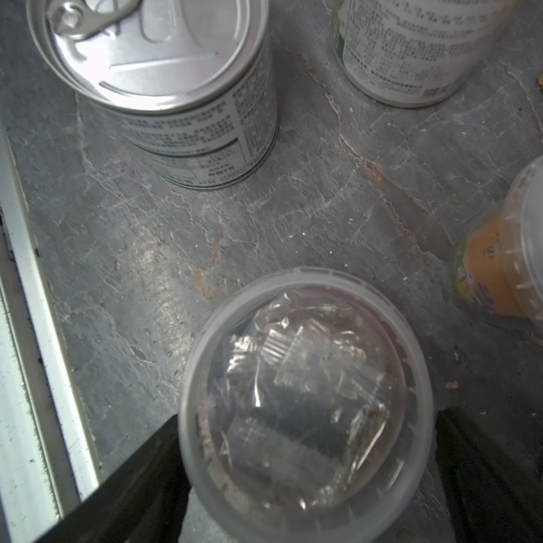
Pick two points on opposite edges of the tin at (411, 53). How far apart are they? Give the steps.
Real span ≈ 7.2 cm
Edge pixels: (335, 53), (483, 53)
Span in pixels = 483 − 335 = 148 px
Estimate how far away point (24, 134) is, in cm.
15.1
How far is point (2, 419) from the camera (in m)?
0.133
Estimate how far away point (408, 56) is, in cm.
13.6
